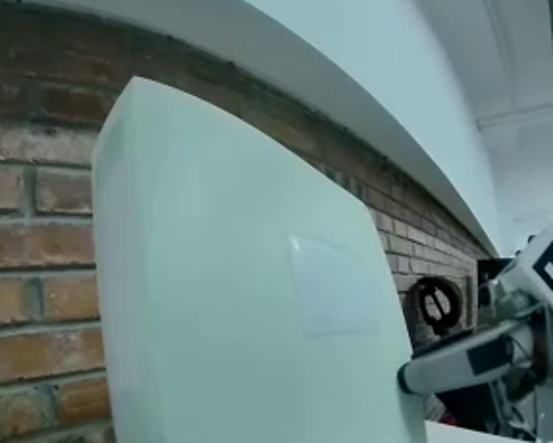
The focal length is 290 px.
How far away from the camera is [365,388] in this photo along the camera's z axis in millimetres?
123

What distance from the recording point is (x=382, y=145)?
0.774m

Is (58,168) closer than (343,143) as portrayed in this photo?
Yes

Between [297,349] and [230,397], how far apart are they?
0.035 metres

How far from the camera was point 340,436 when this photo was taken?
100 millimetres

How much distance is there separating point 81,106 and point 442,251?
1.480 meters

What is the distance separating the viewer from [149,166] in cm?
9.8

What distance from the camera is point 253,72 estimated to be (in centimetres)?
55.5

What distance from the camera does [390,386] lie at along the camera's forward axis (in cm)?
14.1

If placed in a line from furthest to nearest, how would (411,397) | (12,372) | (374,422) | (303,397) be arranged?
(12,372), (411,397), (374,422), (303,397)

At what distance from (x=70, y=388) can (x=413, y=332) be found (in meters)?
1.017

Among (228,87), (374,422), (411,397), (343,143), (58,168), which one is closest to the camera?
(374,422)

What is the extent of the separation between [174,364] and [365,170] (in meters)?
0.819

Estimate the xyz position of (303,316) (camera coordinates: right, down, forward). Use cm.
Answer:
(1.2, 3.7, 11.2)

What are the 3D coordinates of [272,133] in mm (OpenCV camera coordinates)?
(-4, -161, 558)

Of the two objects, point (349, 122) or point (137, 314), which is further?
point (349, 122)

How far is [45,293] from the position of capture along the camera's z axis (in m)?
0.227

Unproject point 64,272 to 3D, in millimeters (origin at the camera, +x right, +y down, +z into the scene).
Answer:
(-216, 41, 248)

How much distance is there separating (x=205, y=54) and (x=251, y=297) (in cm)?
50.3

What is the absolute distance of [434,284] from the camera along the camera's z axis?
844mm

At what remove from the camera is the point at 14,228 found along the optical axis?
22.3cm

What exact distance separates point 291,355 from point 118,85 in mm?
402

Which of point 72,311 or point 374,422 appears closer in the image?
point 374,422
